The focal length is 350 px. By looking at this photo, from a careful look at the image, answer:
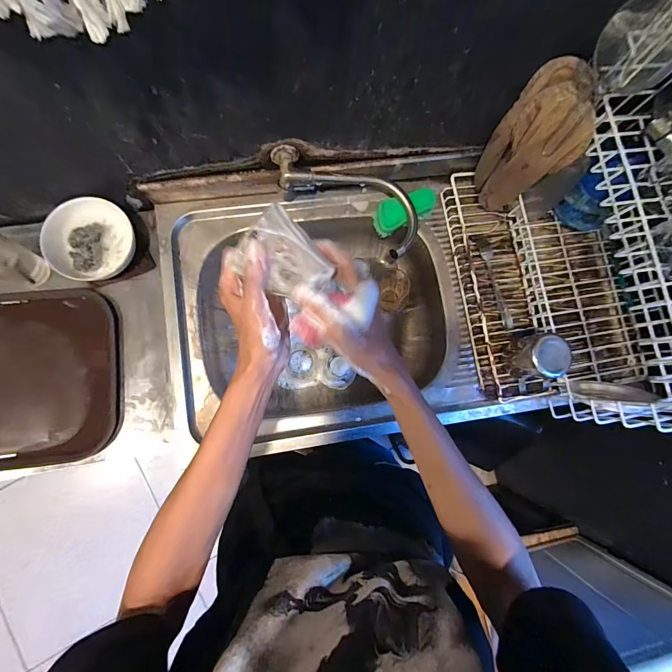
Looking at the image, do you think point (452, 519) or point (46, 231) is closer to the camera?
point (452, 519)

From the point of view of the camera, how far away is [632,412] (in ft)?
1.815

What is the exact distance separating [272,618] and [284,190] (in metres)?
0.585

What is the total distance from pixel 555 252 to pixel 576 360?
0.219 meters

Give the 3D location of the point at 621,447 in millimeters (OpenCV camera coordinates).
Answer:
(650, 254, 794)

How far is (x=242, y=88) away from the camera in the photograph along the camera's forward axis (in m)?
0.461

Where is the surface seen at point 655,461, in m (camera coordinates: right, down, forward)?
(0.654, 0.257, 0.715)

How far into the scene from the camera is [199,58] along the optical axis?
16.41 inches

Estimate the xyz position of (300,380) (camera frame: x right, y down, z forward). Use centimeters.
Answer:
(-7.8, 9.8, 76.3)

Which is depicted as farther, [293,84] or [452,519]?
[293,84]

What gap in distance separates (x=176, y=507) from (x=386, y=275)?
0.565 meters

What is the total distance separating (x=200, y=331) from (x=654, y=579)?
1078 mm

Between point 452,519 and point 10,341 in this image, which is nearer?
point 452,519

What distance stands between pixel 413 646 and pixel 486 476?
123.5cm

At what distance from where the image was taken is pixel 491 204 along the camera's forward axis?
663 millimetres

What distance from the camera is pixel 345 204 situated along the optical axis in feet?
2.273

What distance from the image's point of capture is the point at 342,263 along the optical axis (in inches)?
13.93

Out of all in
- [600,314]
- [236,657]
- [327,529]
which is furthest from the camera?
[600,314]

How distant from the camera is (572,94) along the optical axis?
0.467 metres

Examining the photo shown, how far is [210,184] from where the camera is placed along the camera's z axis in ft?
2.013

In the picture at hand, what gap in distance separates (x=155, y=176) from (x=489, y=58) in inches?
21.17

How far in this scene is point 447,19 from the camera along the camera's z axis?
16.03 inches

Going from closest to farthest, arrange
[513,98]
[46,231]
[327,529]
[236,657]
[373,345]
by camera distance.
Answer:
[236,657] < [373,345] < [327,529] < [513,98] < [46,231]
